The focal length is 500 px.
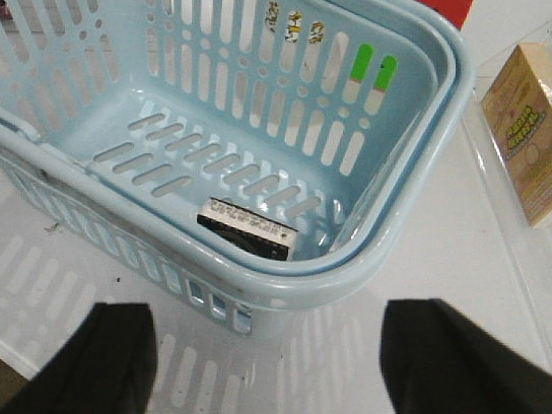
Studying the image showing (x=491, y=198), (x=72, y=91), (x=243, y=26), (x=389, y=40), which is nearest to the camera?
(x=389, y=40)

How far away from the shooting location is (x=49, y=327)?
376 millimetres

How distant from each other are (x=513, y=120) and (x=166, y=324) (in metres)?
0.37

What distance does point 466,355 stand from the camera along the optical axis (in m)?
0.09

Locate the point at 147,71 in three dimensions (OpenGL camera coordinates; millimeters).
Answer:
(-126, 133, -485)

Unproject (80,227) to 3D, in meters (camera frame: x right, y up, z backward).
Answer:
(-0.152, -0.016, -0.386)

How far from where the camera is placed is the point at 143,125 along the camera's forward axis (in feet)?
1.58

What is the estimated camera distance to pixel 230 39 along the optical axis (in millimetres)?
404

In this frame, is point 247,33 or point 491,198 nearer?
point 247,33

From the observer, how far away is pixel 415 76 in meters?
0.34

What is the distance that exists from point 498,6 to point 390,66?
0.39 metres

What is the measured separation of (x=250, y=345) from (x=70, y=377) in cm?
31.3

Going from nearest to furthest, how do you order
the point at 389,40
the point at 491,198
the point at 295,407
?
the point at 389,40 → the point at 295,407 → the point at 491,198

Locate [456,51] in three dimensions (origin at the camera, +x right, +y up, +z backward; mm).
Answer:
(110, 96, -313)

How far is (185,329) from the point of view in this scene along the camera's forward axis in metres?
0.39

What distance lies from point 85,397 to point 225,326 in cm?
30.9

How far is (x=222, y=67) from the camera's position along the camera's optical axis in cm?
44.5

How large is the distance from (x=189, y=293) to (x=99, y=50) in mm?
233

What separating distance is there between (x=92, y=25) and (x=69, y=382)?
39.2 cm

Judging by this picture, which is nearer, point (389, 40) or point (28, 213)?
point (389, 40)

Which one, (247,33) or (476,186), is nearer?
(247,33)

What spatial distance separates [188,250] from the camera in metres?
0.22

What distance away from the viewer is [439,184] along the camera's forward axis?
49.4cm
